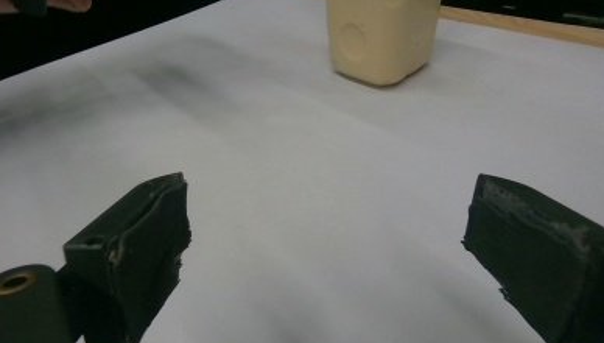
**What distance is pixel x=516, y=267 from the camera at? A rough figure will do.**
0.08 meters

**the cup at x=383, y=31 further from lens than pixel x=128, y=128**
No

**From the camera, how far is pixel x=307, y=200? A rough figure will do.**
0.23 meters

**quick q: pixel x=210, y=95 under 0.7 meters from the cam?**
Yes

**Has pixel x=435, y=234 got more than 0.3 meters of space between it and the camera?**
No

